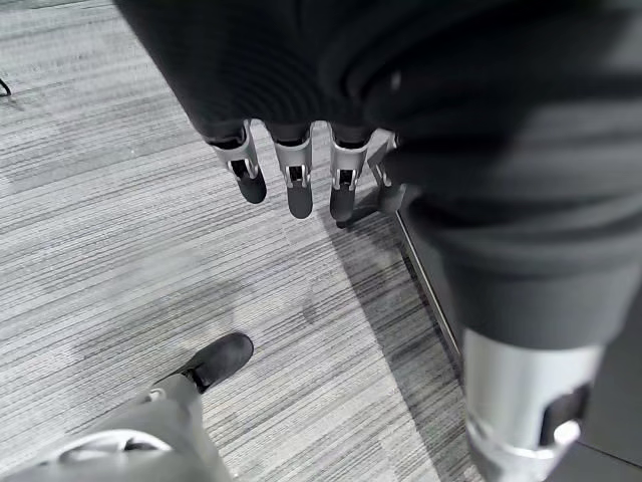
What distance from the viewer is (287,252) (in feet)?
2.088

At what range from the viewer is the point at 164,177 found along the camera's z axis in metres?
0.592

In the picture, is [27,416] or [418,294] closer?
[27,416]

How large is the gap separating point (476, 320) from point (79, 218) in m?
0.671

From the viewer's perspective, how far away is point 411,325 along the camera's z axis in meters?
0.715

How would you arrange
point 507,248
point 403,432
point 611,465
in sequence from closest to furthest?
point 507,248 < point 611,465 < point 403,432

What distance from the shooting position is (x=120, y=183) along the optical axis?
573 millimetres

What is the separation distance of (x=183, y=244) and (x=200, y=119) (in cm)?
54.5

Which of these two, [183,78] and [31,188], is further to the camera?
[31,188]

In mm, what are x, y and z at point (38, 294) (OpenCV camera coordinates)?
(-480, 57, 522)

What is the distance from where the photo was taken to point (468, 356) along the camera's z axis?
0.307 ft

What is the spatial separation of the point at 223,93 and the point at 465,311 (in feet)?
0.280

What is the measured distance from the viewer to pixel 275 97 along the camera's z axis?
7.8cm

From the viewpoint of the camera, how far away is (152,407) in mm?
325

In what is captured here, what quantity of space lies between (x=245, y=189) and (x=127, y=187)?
525 mm

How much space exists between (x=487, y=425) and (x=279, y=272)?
55.8 cm

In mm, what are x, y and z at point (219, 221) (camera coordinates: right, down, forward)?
(-209, -75, 608)

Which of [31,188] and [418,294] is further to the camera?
[418,294]

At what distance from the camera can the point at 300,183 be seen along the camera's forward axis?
6.81 inches

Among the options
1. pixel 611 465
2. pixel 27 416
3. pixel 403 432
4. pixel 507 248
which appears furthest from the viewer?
pixel 403 432

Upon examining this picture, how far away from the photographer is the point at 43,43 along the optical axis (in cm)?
56.0

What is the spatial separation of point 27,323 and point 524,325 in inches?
27.59

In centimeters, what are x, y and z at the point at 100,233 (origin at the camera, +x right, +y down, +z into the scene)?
(-40.0, -4.7, 55.7)
